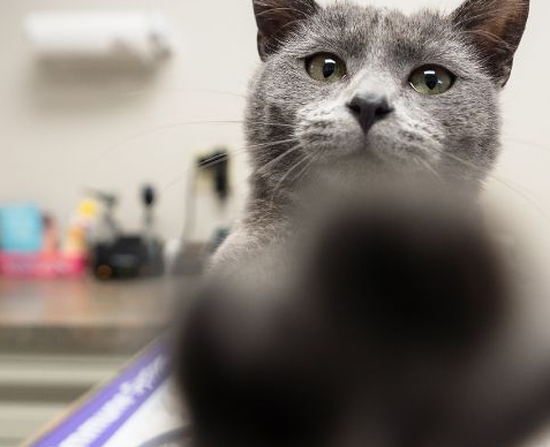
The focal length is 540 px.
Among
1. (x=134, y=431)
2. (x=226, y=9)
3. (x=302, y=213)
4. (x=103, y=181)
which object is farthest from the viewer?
(x=103, y=181)

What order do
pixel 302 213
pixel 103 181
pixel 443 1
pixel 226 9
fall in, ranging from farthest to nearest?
pixel 103 181, pixel 226 9, pixel 443 1, pixel 302 213

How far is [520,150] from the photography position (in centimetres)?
36

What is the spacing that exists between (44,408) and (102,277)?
0.25 meters

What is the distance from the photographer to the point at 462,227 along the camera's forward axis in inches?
7.7

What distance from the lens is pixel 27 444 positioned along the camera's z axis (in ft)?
1.93

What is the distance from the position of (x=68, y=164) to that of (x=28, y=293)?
0.34m

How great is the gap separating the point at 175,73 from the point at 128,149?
0.40 ft

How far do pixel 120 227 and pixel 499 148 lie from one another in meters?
0.79

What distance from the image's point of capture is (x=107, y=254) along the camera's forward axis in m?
1.01

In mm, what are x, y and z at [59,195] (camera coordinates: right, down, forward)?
(-438, -53, 1203)

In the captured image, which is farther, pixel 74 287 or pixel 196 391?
pixel 74 287

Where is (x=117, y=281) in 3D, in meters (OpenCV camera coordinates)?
(-0.28, 0.11, 1.02)

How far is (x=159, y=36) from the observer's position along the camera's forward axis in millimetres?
704

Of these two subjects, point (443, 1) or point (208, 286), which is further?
point (443, 1)

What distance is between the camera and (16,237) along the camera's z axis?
1254mm

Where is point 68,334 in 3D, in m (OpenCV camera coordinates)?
(-0.32, 0.18, 0.90)

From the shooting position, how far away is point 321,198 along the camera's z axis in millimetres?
256

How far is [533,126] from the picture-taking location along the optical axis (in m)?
0.38

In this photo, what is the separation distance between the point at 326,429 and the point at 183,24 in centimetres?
53

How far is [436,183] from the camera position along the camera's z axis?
26cm

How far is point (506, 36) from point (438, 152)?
97 mm

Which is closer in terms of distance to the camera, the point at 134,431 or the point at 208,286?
the point at 208,286
